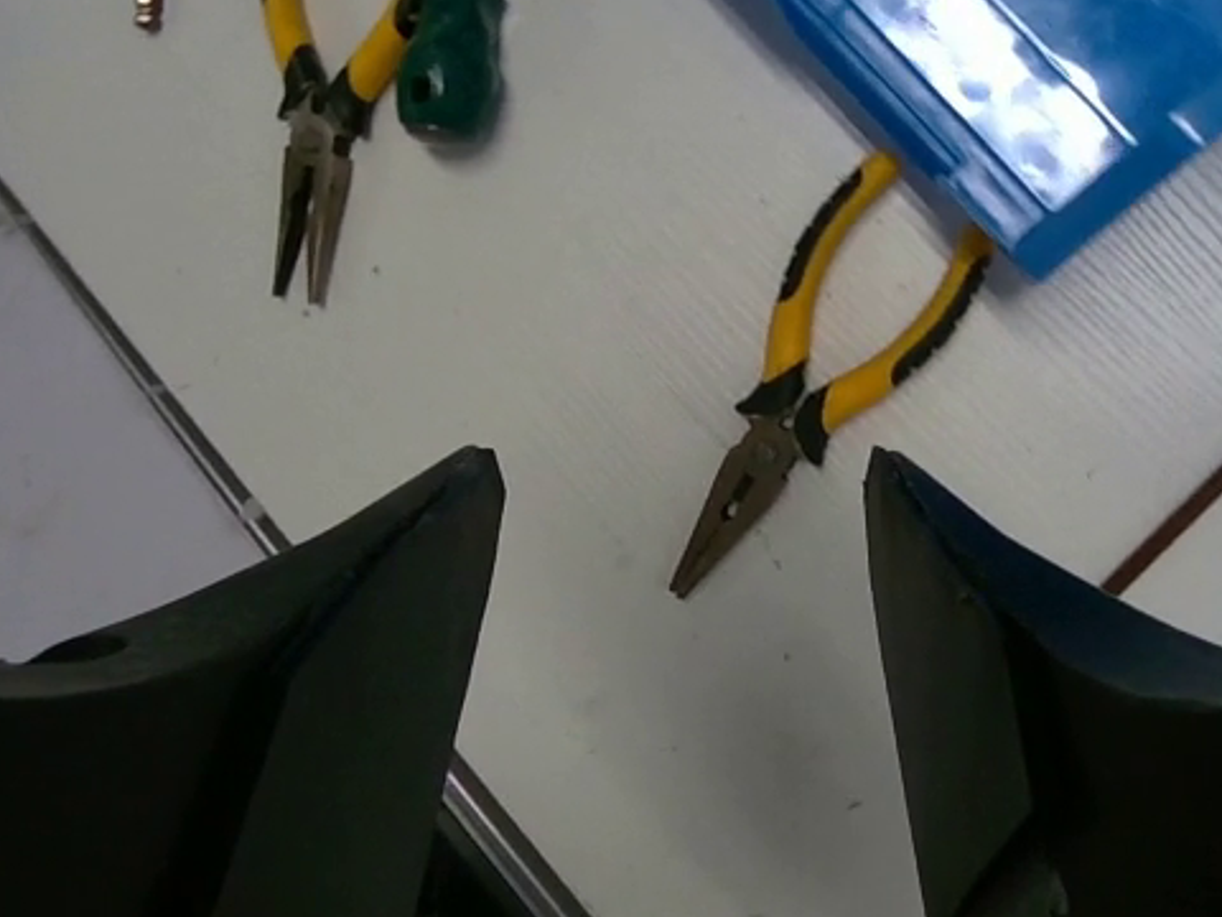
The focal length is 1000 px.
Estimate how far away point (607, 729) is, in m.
0.360
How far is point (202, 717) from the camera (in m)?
0.065
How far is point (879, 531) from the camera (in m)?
0.141
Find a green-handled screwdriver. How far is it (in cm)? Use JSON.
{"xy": [449, 85], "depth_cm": 33.4}
